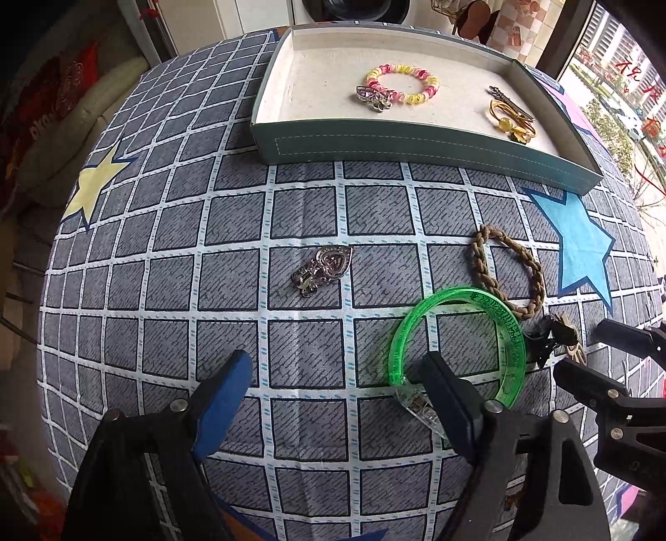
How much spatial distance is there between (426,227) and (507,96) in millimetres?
230

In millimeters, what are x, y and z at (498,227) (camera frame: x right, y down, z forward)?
(103, -37, 137)

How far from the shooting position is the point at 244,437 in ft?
0.35

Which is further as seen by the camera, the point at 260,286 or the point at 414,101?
the point at 414,101

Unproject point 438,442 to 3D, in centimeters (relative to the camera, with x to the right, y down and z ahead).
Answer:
(5.3, 8.1, 10.6)

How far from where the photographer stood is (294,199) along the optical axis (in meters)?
0.14

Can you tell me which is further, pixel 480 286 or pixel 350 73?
pixel 350 73

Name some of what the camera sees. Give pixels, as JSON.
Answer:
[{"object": "green bangle", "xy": [510, 333]}, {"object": "braided band", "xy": [504, 266]}]

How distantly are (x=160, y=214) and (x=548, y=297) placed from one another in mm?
268

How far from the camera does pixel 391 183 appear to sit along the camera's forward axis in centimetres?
14.5

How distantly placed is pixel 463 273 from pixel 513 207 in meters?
0.07

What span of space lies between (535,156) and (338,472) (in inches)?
8.99

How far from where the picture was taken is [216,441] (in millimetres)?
67

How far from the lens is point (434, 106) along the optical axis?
0.16 meters

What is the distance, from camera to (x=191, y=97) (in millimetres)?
187

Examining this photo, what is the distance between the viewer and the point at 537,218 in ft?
0.46

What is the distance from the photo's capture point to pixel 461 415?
67 mm
